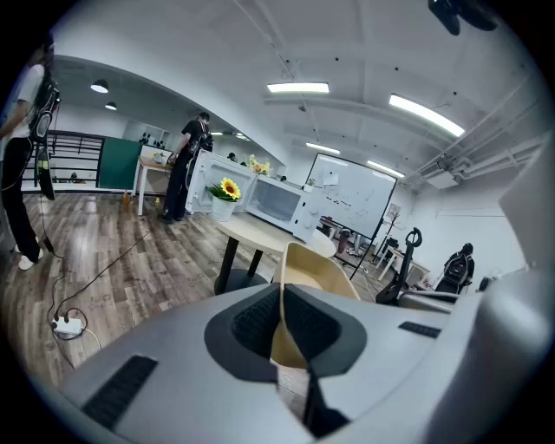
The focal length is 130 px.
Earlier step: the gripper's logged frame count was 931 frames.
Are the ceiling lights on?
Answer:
Yes, they're lit.
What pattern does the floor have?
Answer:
The floor has a wood-grain plank pattern.
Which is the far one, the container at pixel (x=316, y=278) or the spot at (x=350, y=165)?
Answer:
The spot at (x=350, y=165), it's more distant.
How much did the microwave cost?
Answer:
Can't tell from the photo.
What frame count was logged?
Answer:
The logged frame count was 931 frames.
